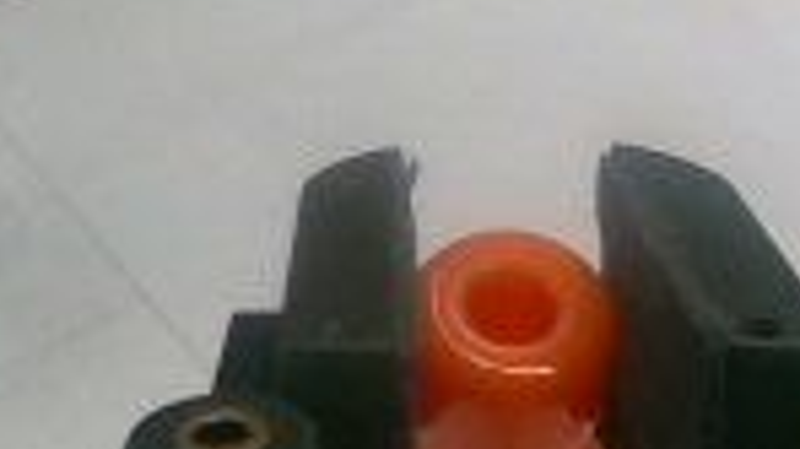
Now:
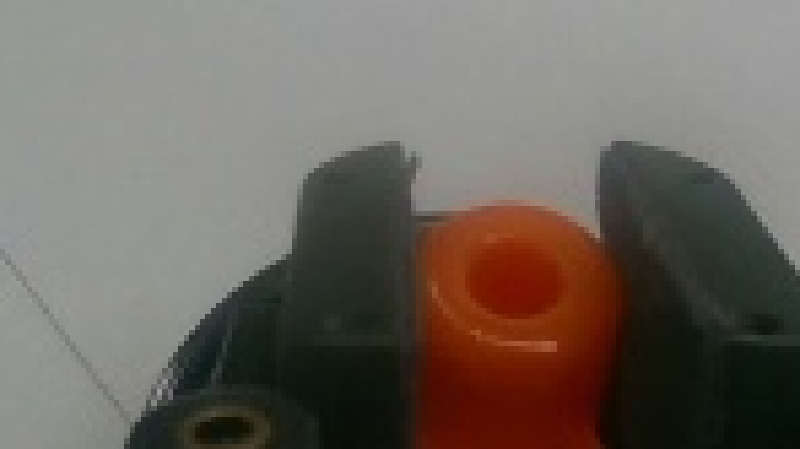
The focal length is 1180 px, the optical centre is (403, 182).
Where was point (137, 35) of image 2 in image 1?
hidden
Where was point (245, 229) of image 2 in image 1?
out of view
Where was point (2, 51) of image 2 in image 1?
hidden
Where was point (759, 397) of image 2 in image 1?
on the gripper
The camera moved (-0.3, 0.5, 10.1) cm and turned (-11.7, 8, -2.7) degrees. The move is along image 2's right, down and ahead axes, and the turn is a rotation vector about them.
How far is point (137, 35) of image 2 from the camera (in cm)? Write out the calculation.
In image 1: hidden, so can't triangulate
Depth ≈ 18.7 cm
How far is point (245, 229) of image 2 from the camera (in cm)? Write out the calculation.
In image 1: out of view, so can't triangulate
Depth ≈ 16.0 cm
